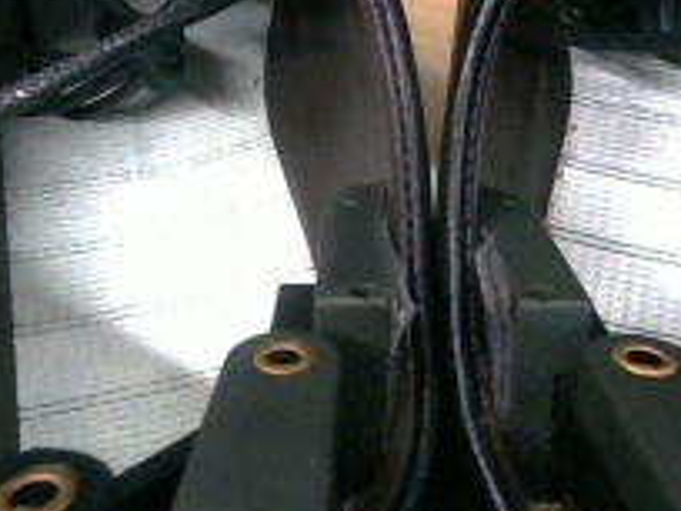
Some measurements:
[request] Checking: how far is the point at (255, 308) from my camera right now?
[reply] Around 21 cm.
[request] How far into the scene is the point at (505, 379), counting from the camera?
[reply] Around 8 cm.
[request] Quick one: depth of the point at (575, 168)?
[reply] Around 20 cm.
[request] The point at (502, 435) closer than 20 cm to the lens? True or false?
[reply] True.
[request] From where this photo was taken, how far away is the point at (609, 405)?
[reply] Around 7 cm.
